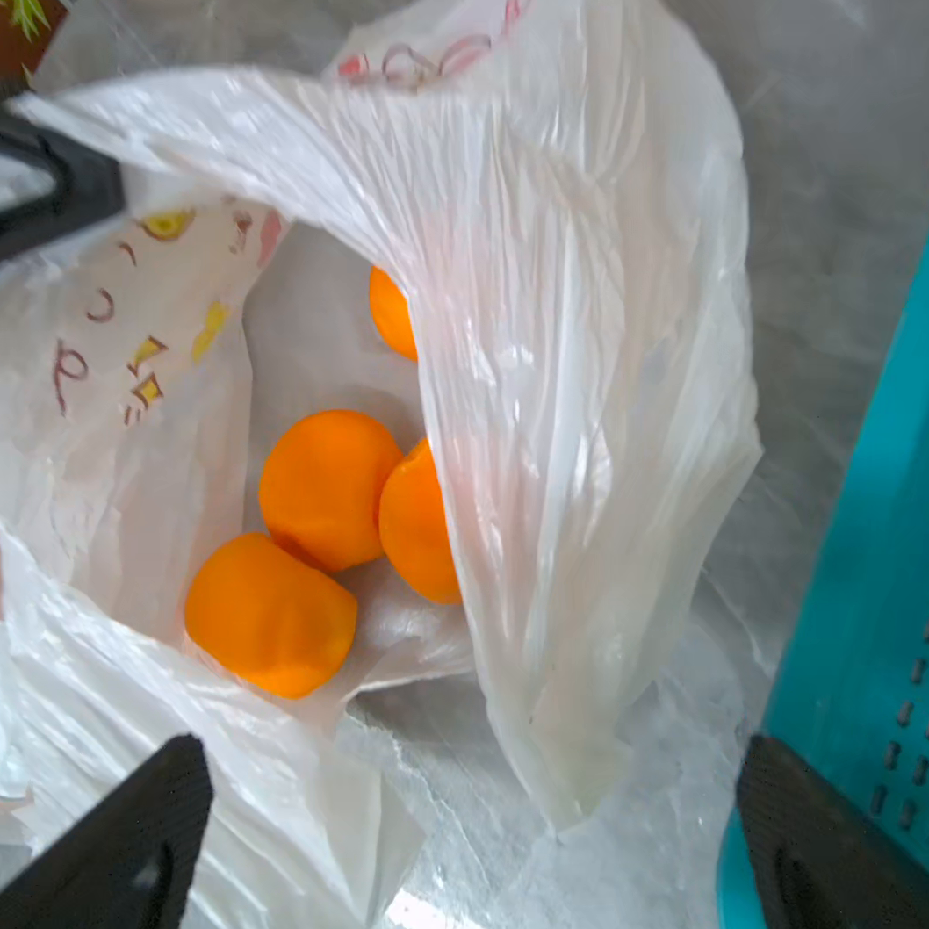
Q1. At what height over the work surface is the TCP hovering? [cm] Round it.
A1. about 18 centimeters

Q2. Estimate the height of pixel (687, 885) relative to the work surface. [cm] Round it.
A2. about 0 centimeters

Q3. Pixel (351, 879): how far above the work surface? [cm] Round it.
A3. about 13 centimeters

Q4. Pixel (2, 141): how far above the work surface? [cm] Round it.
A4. about 21 centimeters

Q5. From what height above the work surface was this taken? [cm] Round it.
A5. about 28 centimeters

